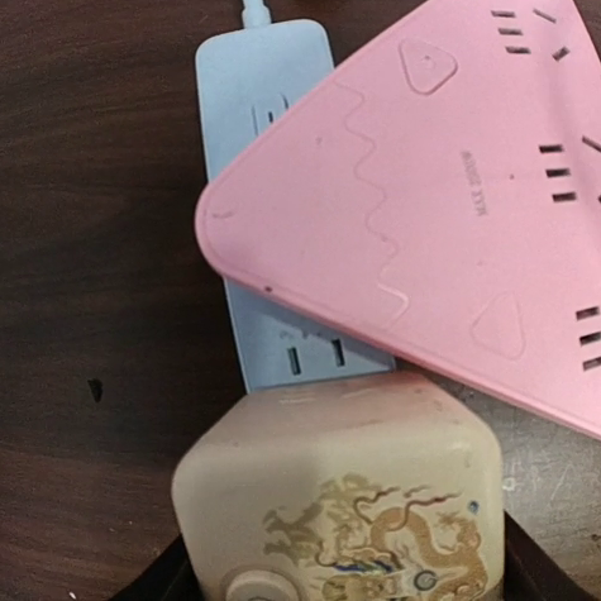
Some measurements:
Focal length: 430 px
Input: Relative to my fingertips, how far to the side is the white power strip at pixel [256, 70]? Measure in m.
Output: 0.031 metres left
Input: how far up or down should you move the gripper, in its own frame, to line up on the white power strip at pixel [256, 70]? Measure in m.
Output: 0.107 metres up
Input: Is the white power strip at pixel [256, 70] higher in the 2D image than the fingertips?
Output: yes
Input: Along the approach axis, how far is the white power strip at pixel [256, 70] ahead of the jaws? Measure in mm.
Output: 75 millimetres
